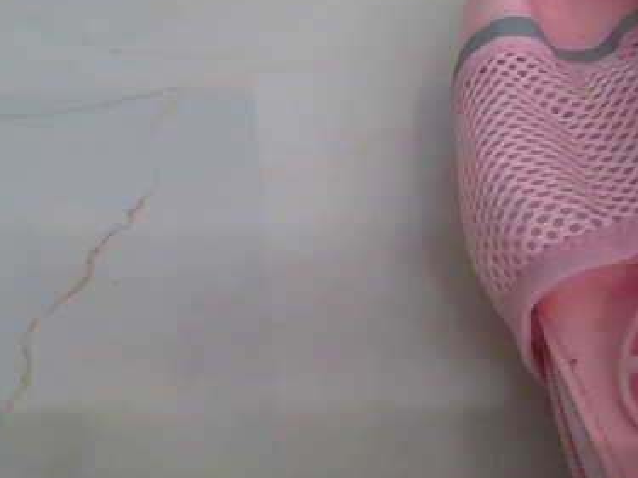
Depth of the surface at (346, 426) from the viewer? [millimetres] Roughly is fine. Answer in JSON. Answer: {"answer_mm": 176}
How much distance lies between the surface at (346, 426) and the surface at (431, 21), point to point? [millimetres] Roughly is fine. Answer in JSON. Answer: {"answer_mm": 219}
Ranking the surface at (324, 22) and the surface at (205, 330) by distance from the camera, which comes out farther? Answer in JSON. Answer: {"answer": "surface at (324, 22)"}
What depth does the camera see the surface at (404, 176) at? [millimetres] Roughly is fine. Answer in JSON. Answer: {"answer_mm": 248}
For this image, is the camera closer to the surface at (431, 21) or not, when compared with the surface at (434, 330)? Answer in JSON. Answer: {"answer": false}
camera to the surface at (594, 421) distance pls
[millimetres] Roughly is fine. Answer in JSON. Answer: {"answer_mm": 137}
For the log: distance between the surface at (434, 330) and the surface at (324, 22)? [millimetres] Roughly is fine. Answer in JSON. Answer: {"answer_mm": 186}
